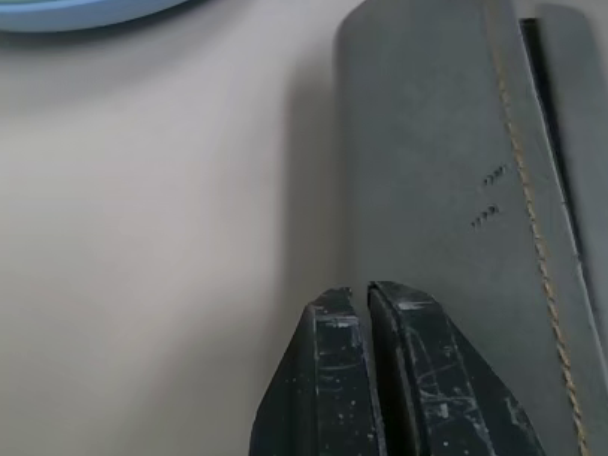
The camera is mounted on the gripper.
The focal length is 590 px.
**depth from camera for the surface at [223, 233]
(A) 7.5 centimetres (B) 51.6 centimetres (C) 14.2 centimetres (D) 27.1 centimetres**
C

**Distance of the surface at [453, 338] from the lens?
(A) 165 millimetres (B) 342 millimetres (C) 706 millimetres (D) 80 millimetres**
D

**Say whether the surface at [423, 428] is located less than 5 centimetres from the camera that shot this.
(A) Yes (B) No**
B

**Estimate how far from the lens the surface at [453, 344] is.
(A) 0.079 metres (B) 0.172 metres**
A

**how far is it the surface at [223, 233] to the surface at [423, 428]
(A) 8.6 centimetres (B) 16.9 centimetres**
A

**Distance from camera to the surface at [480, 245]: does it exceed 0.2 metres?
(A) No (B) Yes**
A

